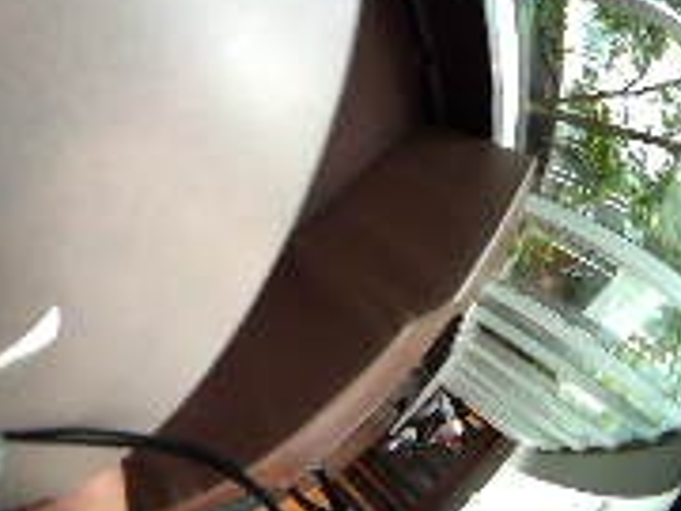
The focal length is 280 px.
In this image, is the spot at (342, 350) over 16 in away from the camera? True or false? True
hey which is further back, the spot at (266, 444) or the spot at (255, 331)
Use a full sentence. When the spot at (266, 444) and the spot at (255, 331) are compared by camera distance, the farther is the spot at (255, 331).
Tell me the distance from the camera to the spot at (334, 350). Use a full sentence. The spot at (334, 350) is at a depth of 23.1 in.
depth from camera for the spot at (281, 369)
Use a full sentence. Along the camera's viewing axis, the spot at (281, 369) is 22.4 in out.
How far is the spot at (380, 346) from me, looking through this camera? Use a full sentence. The spot at (380, 346) appears at a camera distance of 22.8 in.
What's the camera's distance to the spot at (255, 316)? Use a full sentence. The range from the camera to the spot at (255, 316) is 25.3 in.
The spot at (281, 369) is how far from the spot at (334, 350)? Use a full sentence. The 3D distance between the spot at (334, 350) and the spot at (281, 369) comes to 4.4 in.
